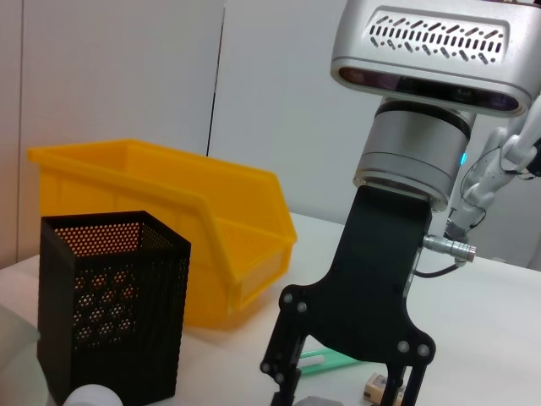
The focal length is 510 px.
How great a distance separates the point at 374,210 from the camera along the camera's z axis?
243 mm

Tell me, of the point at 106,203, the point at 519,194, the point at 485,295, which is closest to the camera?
the point at 106,203

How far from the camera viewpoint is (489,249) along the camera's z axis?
231.2 cm

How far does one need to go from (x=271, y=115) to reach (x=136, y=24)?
0.891 ft

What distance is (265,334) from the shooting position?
0.44m

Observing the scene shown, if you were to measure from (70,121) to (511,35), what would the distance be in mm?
462

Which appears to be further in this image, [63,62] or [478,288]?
[478,288]

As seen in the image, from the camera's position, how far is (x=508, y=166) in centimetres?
173.7

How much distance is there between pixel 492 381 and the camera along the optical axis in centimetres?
42.5

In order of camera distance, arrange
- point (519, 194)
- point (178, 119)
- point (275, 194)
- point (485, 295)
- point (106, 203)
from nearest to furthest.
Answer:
point (106, 203)
point (275, 194)
point (485, 295)
point (178, 119)
point (519, 194)

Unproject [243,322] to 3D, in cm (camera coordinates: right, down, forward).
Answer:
(-2.0, 10.4, 45.8)

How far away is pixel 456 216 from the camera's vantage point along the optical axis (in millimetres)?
1888

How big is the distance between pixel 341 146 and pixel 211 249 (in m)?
0.45

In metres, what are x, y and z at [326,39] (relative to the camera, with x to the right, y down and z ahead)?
(0.091, -0.245, 0.765)

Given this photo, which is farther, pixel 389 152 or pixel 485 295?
pixel 485 295

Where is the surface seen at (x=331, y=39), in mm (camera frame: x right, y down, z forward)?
(98, -245, 762)

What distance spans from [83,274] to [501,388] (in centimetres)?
33.6

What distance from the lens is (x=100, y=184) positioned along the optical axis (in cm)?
43.2

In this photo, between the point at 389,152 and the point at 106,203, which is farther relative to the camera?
the point at 106,203

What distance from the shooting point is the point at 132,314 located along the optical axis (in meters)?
0.31

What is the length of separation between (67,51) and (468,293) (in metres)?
0.51

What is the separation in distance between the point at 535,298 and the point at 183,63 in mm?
545

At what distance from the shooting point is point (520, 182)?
87.39 inches
